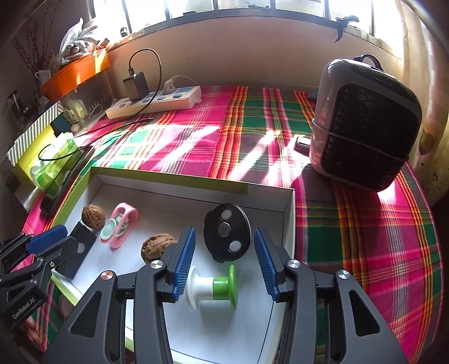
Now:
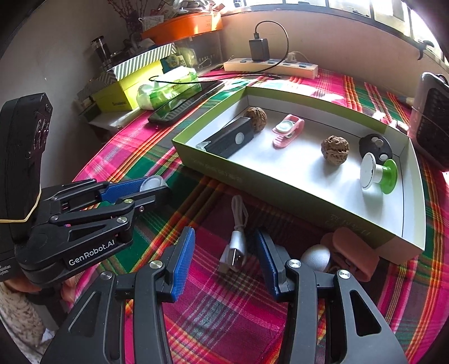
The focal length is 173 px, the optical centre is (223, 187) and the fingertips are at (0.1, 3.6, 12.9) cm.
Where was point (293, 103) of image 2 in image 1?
[131, 179]
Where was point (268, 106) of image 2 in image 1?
[116, 183]
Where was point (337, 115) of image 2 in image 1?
[179, 185]
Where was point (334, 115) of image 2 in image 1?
[176, 186]
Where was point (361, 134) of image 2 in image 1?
[218, 199]
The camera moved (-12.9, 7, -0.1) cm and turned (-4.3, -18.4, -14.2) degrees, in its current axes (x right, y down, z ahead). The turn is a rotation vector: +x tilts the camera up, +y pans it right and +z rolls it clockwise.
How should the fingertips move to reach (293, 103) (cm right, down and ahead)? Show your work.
In image 1: (131, 179)
Lens distortion: too large to triangulate
Depth by eye ≈ 19.5 cm
Right of the camera ≈ 9.2 cm
Down from the camera ≈ -11.2 cm
From the fingertips = (right, down, depth) − fingertips = (9.2, -11.2, 19.5) − (0.1, 3.6, 12.9) = (9.1, -14.8, 6.6) cm
Between the fingers? no
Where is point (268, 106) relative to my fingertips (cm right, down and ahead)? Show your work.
In image 1: (116, 183)
Lens distortion: too large to triangulate
Depth by eye ≈ 22.2 cm
Right of the camera ≈ 6.6 cm
Down from the camera ≈ -11.7 cm
From the fingertips = (right, down, depth) − fingertips = (6.6, -11.7, 22.2) − (0.1, 3.6, 12.9) = (6.5, -15.3, 9.3) cm
Between the fingers? no
